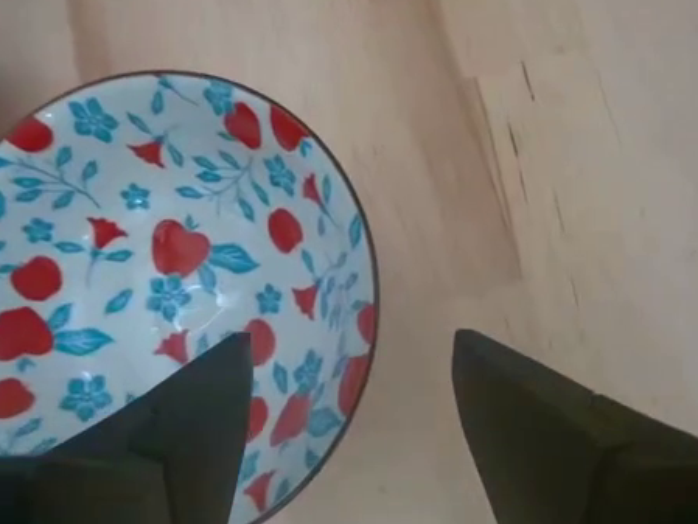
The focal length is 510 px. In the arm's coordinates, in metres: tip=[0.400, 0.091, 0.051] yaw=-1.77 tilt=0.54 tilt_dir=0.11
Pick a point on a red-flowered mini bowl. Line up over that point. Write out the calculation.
Red-flowered mini bowl: pixel (154, 230)
Going straight down, the gripper lands at: (359, 351)
Gap right in the picture ≈ -0.071 m
Gap up in the picture ≈ 0.039 m
Picture right, in the arm's axes = (cos(yaw), sin(yaw)) = (cos(-1.77), sin(-1.77)) = (-0.198, -0.980)
Picture up, in the arm's axes = (-sin(yaw), cos(yaw)) = (0.980, -0.198)
Move = gap right · picture right + gap up · picture up = -0.071 · (-0.198, -0.980) + 0.039 · (0.980, -0.198) = (0.052, 0.062) m
Goal = tip + move = (0.400, 0.091) + (0.052, 0.062) = (0.452, 0.153) m
Length of the move = √(0.052² + 0.062²) = 0.081 m
Lined up already (within 0.02 m)? 0.081 ≥ 0.02, so no
